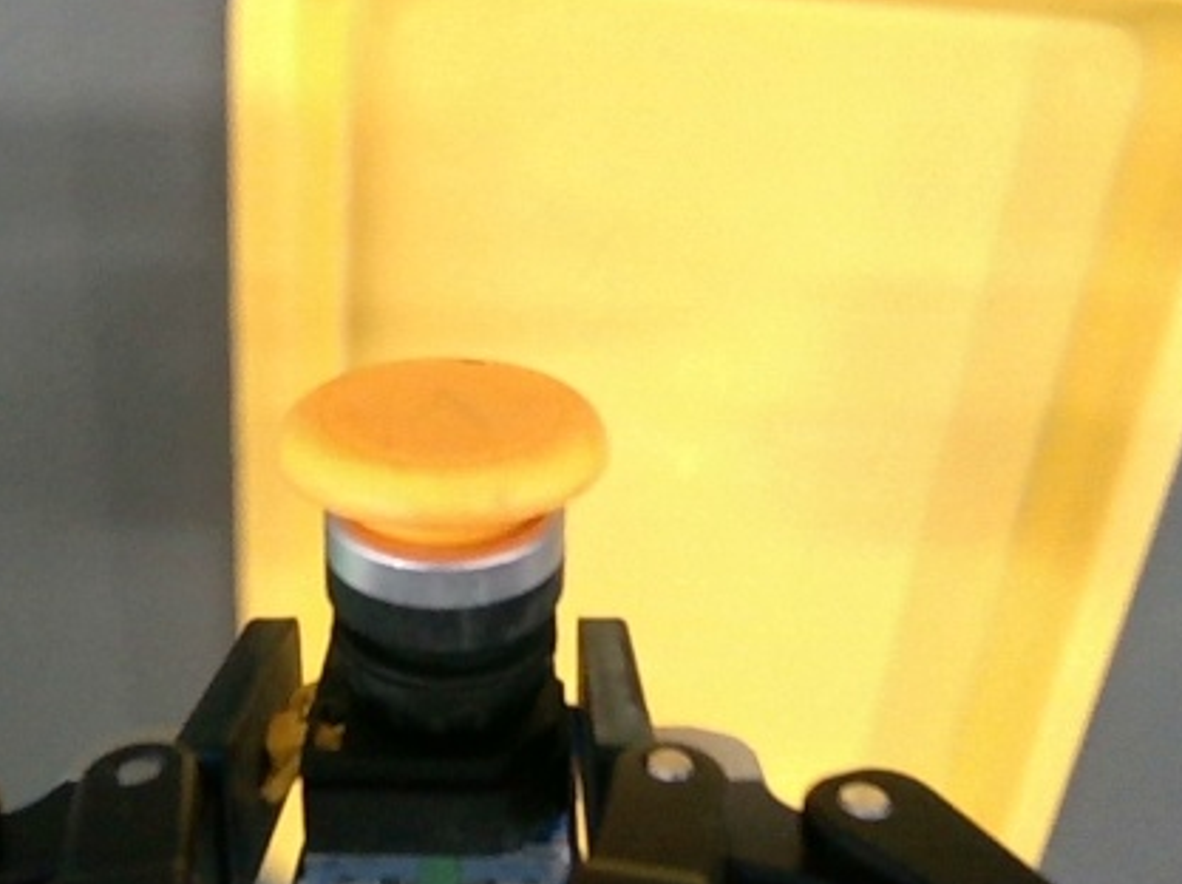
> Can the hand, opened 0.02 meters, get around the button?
No.
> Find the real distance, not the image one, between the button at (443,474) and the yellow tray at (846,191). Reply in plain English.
Measured in 3D, the distance from the button to the yellow tray is 0.221 meters.
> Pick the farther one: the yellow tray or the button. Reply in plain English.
Looking at the yellow tray and the button, the one further back is the yellow tray.
